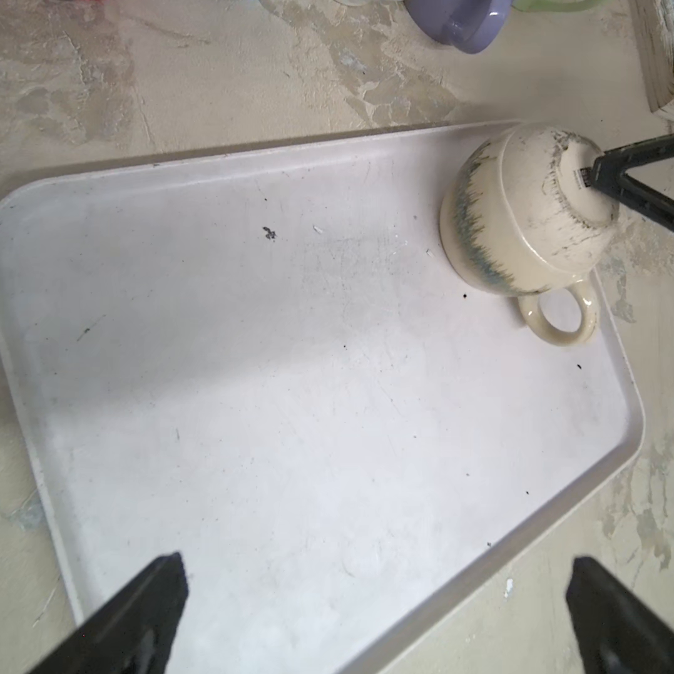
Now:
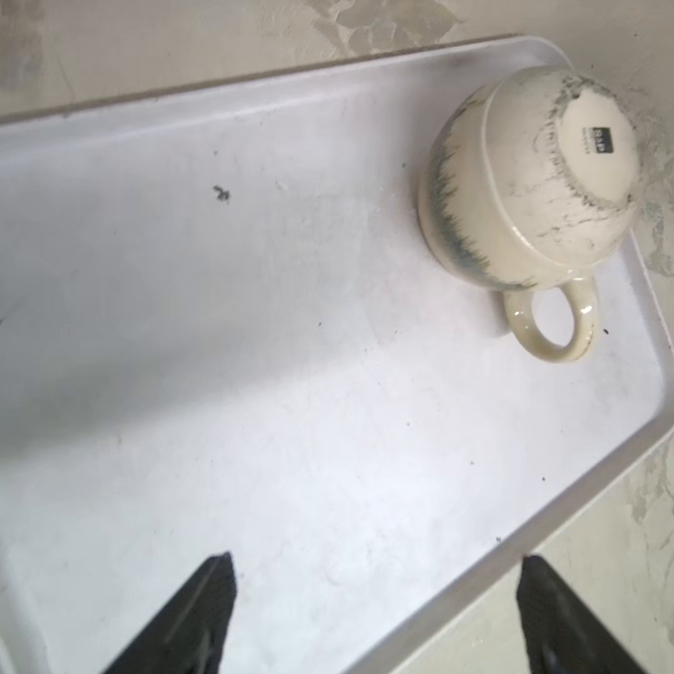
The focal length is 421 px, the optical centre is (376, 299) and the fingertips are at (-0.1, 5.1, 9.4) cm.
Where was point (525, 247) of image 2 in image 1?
[542, 263]
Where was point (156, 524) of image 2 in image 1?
[203, 512]
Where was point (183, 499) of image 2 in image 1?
[227, 491]
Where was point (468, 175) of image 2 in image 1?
[493, 215]
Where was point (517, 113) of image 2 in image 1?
[525, 165]
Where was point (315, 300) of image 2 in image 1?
[341, 325]
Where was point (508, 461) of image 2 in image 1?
[498, 474]
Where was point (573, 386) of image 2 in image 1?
[552, 412]
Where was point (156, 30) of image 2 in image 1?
[222, 99]
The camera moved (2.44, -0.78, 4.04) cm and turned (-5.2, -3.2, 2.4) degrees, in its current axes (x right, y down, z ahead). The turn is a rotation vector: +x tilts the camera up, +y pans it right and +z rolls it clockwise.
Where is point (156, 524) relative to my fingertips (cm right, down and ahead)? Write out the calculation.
In image 1: (203, 512)
Lens distortion: small
With the camera's turn undone = (203, 512) rotated by (5.2, 3.2, -2.4) degrees = (244, 468)
Disparity in x = 244 - 156 = 88 px
Pixels from centre = 244 - 376 = -132 px
Depth = (focal length * move right - pixels from centre * move ahead) / disparity = (421 * 2.44 - (-132) * 4.04) / 88 = (1027.24 - (-533.28)) / 88 = 1560.52 / 88 = 17.7 cm
Right of the camera ~ -9.3 cm
Down from the camera ~ 8.9 cm
From the fingertips = (right, down, depth) - fingertips = (-9.3, 8.9, 17.7) - (-0.1, 5.1, 9.4) = (-9.2, 3.8, 8.3) cm
Between the fingers? no
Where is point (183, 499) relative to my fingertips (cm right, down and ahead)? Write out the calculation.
In image 1: (227, 491)
Lens distortion: small
With the camera's turn undone = (227, 491) rotated by (5.2, 3.2, -2.4) degrees = (265, 449)
Disparity in x = 265 - 183 = 82 px
Pixels from centre = 265 - 376 = -111 px
Depth = (focal length * move right - pixels from centre * move ahead) / disparity = (421 * 2.44 - (-111) * 4.04) / 82 = (1027.24 - (-448.44)) / 82 = 1475.68 / 82 = 18.0 cm
Right of the camera ~ -8.3 cm
Down from the camera ~ 8.0 cm
From the fingertips = (right, down, depth) - fingertips = (-8.3, 8.0, 18.0) - (-0.1, 5.1, 9.4) = (-8.2, 2.9, 8.6) cm
Between the fingers? no
